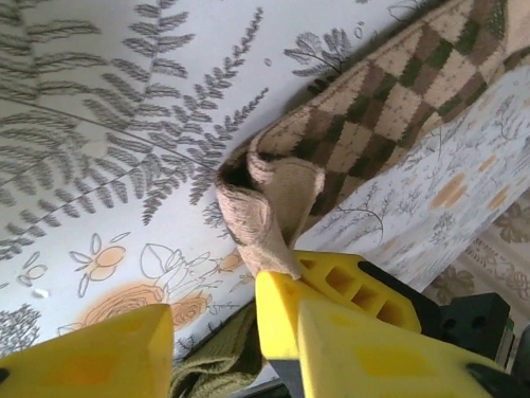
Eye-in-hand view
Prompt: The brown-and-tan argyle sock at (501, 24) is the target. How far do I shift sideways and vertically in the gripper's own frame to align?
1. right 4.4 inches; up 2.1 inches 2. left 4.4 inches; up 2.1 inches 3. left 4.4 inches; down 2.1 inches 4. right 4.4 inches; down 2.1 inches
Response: 1

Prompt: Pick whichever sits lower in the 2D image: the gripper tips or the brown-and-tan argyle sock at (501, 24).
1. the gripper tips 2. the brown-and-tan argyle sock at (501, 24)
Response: 1

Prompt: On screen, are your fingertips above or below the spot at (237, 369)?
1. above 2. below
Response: 1

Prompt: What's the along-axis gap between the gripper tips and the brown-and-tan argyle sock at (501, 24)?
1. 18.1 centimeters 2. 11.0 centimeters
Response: 2

